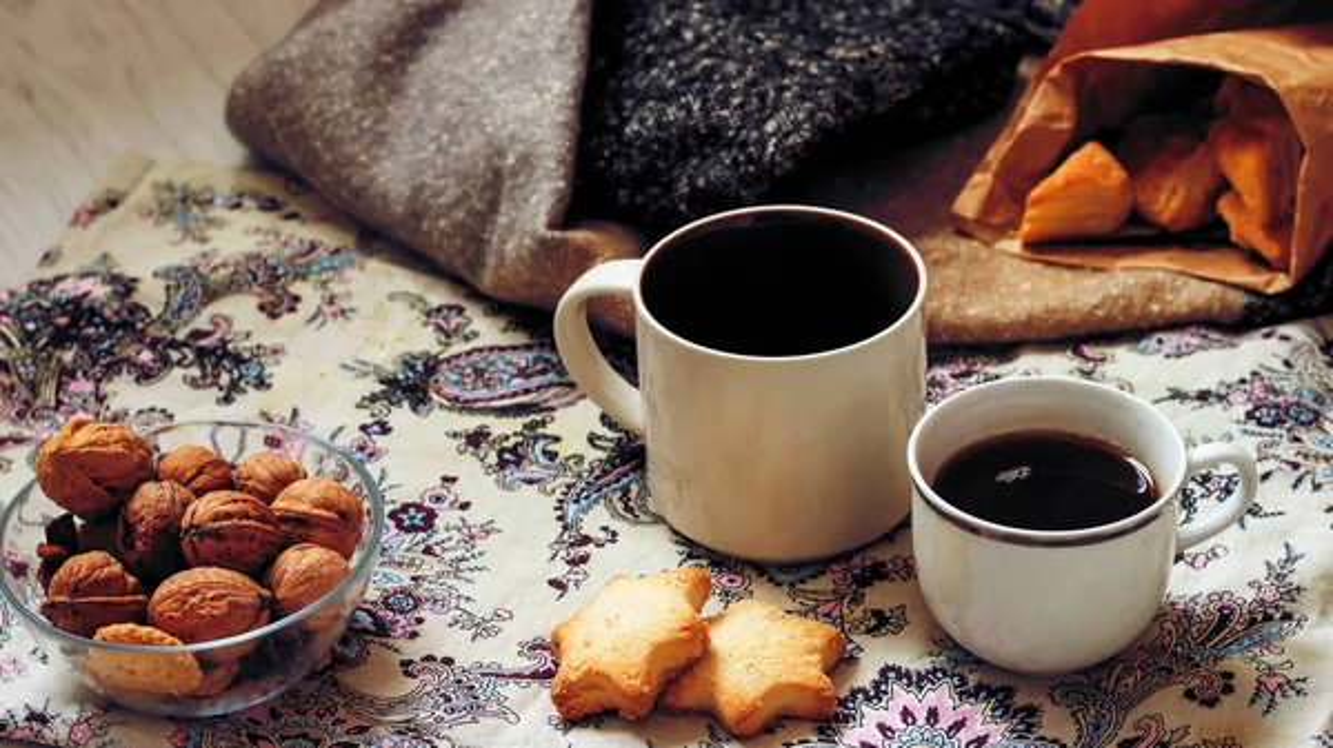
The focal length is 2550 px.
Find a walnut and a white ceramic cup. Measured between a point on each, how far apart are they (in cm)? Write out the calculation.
Walnut: pixel (209, 609), depth ≈ 78.4 cm
White ceramic cup: pixel (765, 407), depth ≈ 81.8 cm
Gap across the image ≈ 18.3 cm
Depth gap = 81.8 - 78.4 = 3.4 cm
Total distance = √(gap across the image² + depth gap²) = √(18.3² + 3.4²) = 18.6 cm
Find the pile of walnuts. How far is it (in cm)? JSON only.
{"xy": [183, 551], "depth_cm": 80.8}
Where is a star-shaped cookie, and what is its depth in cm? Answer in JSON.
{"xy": [760, 669], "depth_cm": 79.7}
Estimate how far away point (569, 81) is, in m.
1.008
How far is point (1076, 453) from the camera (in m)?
0.816
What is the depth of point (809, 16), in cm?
105.4
